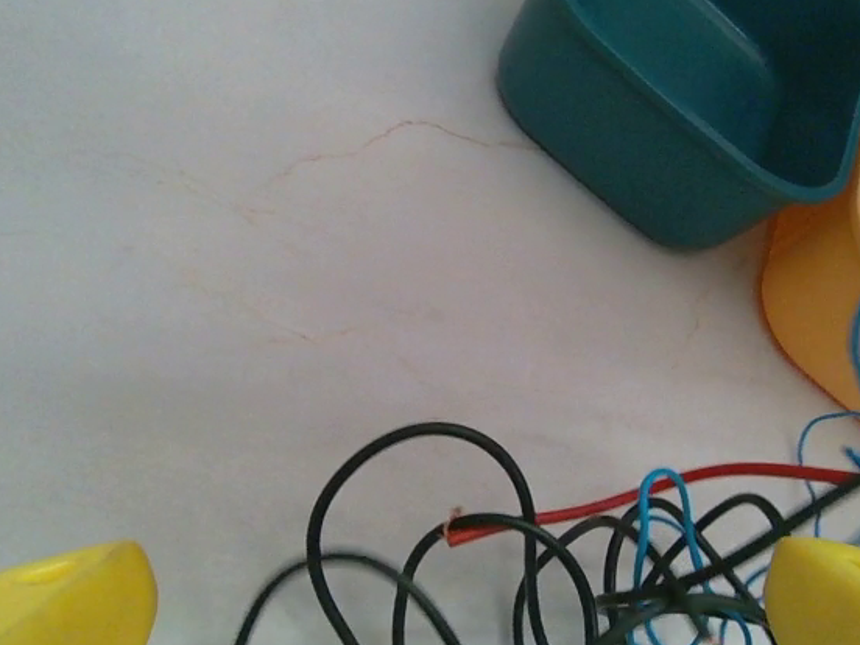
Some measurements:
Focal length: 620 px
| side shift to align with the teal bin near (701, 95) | 15 cm to the right |
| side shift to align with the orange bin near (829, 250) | 16 cm to the right |
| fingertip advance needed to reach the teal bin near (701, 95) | 32 cm |
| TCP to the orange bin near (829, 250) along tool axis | 19 cm |
